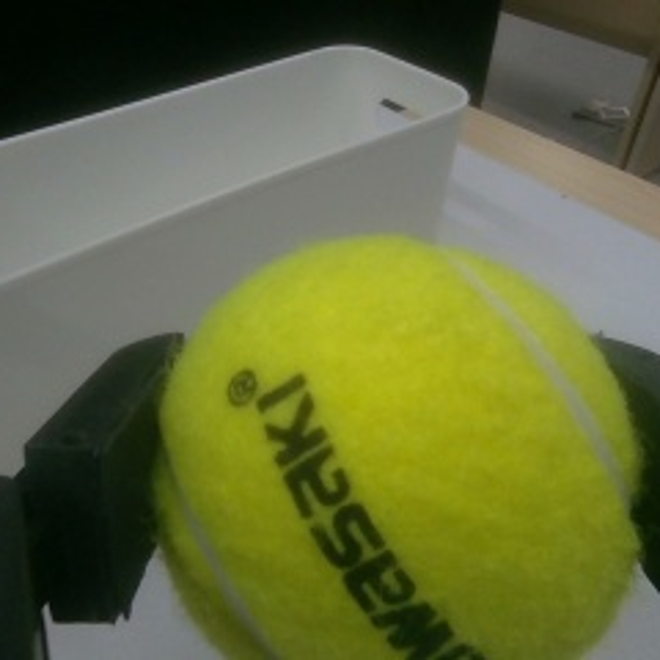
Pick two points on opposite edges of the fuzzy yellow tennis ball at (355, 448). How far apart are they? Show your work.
Real size ≈ 5.7 cm
Opposite edges: (166, 448), (633, 448)
Size in the image = 633 - 166 = 467 px
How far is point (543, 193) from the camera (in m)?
0.396
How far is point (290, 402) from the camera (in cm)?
6.3
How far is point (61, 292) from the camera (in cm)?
19.5
